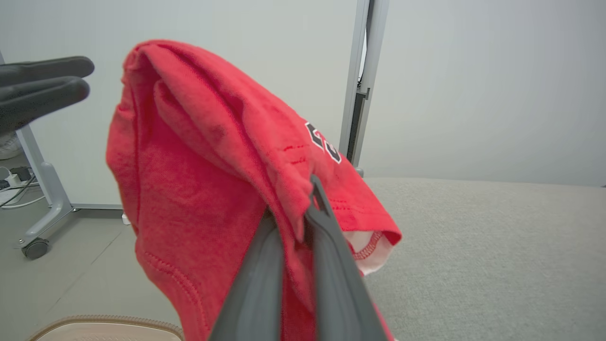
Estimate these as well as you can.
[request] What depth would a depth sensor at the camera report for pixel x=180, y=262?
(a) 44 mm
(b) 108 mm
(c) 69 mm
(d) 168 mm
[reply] b
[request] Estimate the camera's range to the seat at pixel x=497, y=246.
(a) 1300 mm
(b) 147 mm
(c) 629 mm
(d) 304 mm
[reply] d
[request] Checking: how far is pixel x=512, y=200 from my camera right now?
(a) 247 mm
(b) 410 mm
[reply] b
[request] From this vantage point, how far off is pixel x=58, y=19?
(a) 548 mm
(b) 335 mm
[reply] a
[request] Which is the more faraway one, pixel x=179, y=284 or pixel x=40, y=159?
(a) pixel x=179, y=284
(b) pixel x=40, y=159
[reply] b
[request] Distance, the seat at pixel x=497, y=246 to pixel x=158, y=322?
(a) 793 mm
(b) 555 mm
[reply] b
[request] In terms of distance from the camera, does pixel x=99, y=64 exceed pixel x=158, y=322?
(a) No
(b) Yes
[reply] b
